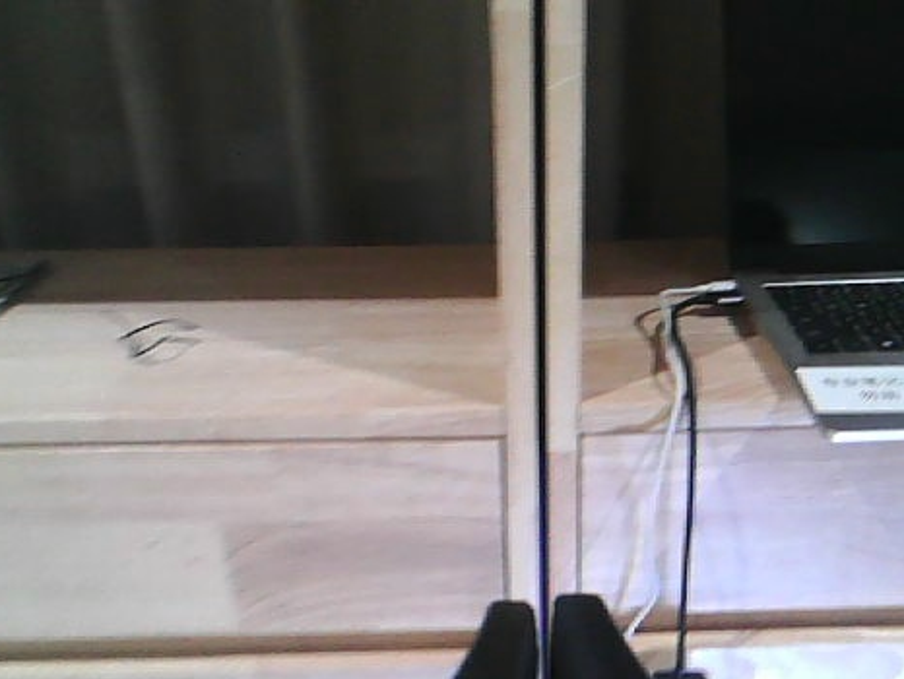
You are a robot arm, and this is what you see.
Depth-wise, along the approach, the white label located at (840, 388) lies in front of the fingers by 15.3 inches.
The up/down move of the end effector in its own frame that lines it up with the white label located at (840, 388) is 4.0 inches down.
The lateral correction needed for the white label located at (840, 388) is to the right.
